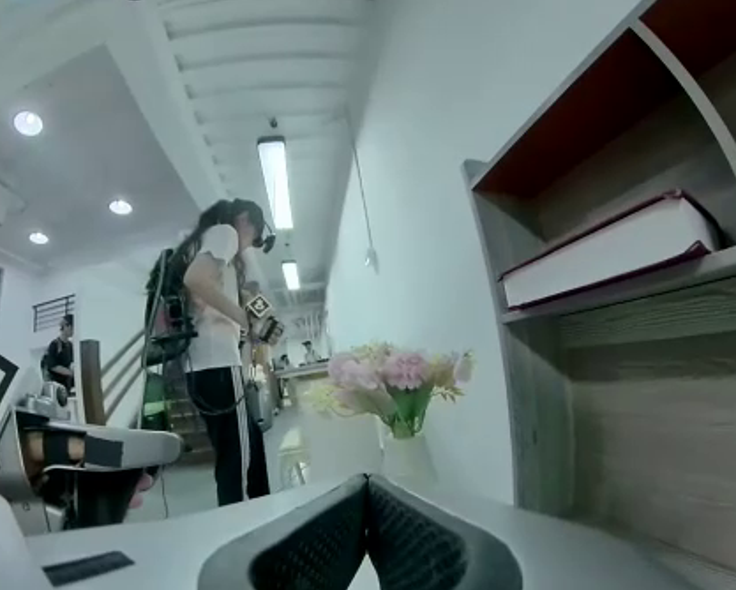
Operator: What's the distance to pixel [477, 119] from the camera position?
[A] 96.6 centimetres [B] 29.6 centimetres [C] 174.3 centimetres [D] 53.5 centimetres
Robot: D
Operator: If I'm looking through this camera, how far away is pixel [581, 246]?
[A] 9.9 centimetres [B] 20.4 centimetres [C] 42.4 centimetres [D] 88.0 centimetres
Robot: B
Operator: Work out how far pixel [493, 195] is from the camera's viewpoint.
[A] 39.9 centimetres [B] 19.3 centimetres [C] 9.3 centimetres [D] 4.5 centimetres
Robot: A
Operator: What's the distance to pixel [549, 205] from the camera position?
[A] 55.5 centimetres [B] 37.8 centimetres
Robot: B
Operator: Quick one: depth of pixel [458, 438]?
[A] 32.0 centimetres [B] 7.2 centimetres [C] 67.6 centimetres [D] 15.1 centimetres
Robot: C
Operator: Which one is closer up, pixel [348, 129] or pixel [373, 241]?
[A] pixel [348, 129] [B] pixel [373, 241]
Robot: B
